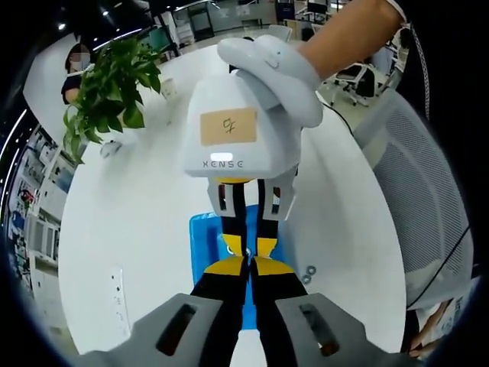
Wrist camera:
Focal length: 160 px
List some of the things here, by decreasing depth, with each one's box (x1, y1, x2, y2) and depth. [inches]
1. blue plastic tray: [189, 205, 287, 330]; 9.4 in
2. metal nut: [306, 265, 316, 276]; 8.2 in

